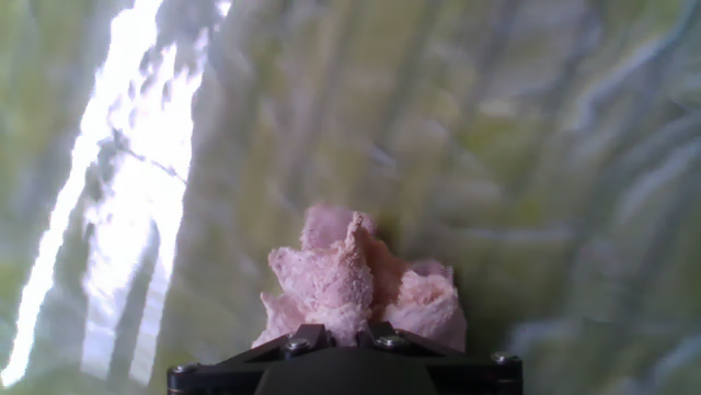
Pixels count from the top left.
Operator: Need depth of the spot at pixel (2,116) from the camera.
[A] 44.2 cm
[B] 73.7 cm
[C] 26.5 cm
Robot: [C] 26.5 cm
